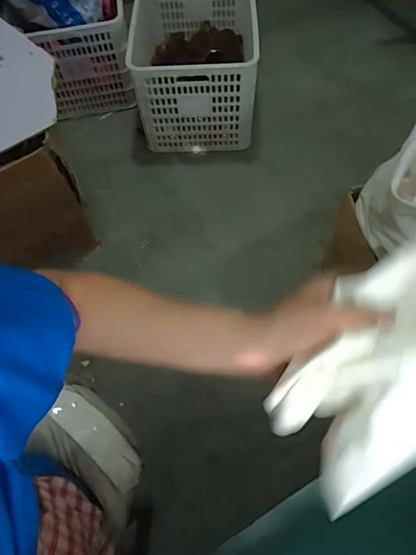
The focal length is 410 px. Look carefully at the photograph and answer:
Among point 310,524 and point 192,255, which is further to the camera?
point 192,255

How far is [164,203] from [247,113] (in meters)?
0.502

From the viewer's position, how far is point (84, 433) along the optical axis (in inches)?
25.92

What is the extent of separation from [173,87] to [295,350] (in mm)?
1228

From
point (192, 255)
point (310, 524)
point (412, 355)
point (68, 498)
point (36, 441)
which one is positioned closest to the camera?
point (412, 355)

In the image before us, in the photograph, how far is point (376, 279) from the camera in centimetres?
35.4

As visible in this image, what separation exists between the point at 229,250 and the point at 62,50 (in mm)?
960

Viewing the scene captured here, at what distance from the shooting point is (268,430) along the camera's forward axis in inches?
44.06

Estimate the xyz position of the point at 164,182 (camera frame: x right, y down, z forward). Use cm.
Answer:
(-18.0, -39.5, 164.4)

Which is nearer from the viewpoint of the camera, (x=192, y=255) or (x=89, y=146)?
(x=192, y=255)

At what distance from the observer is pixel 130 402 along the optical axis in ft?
3.994

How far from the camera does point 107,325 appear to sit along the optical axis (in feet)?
1.252

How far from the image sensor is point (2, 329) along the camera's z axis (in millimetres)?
248

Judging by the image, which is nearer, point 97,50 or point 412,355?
point 412,355

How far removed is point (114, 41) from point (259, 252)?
936 millimetres

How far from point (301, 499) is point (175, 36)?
188.0 cm

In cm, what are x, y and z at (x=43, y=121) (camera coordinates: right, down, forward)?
(-42.4, -40.6, 101.8)

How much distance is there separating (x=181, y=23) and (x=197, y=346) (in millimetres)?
1796

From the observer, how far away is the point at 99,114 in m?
1.718

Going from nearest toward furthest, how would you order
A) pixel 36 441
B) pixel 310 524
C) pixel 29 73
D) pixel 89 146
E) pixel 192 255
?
pixel 310 524 → pixel 36 441 → pixel 29 73 → pixel 192 255 → pixel 89 146

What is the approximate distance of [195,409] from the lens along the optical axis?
119.2cm

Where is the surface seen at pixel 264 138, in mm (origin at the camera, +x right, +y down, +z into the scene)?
(296, -743, 2109)

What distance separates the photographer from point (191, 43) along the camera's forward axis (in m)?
1.784
